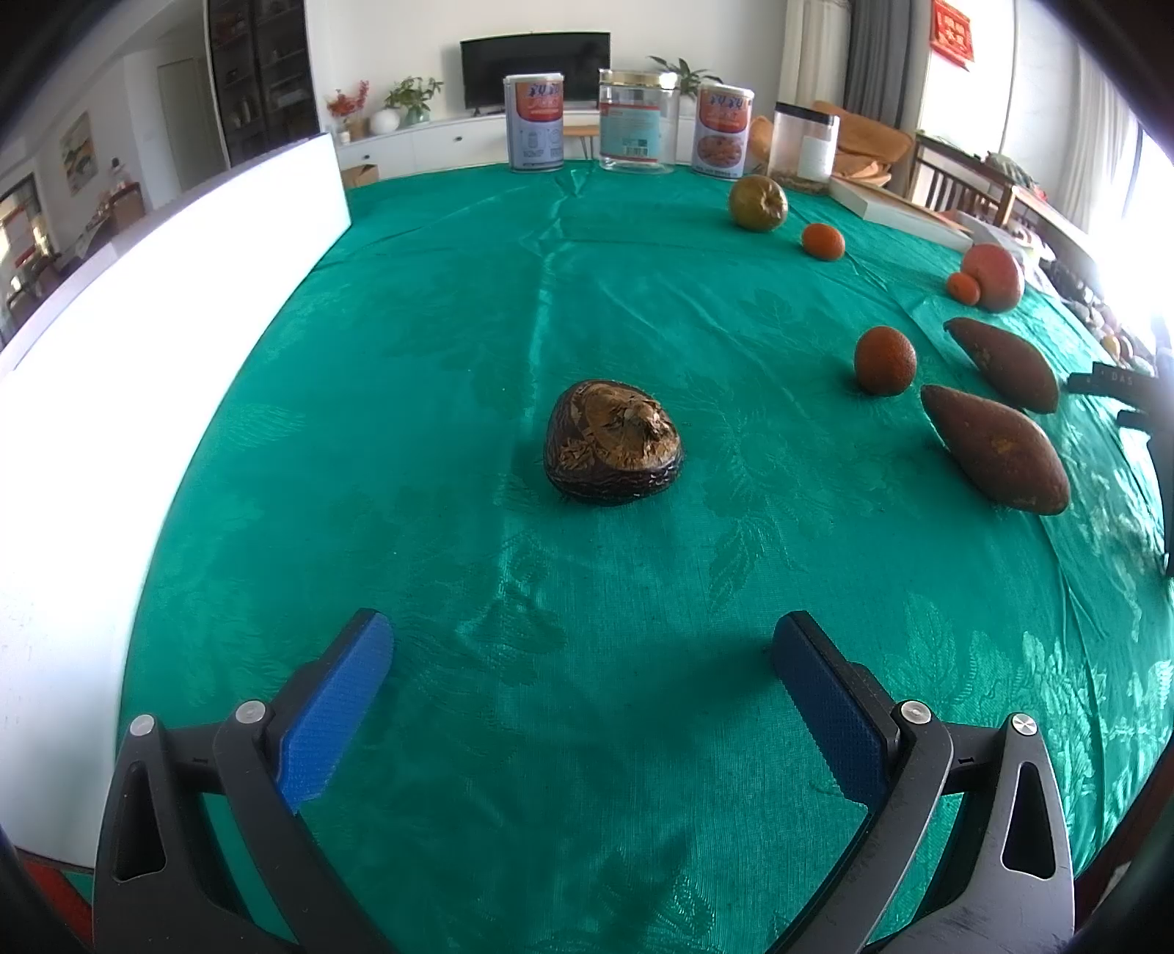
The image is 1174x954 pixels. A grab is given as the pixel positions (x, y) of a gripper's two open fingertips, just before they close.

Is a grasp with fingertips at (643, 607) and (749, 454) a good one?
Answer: No

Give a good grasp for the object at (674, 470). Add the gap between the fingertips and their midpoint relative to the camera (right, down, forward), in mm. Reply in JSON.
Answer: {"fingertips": [[513, 451], [710, 466]], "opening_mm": 63, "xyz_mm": [9, -9, 141]}

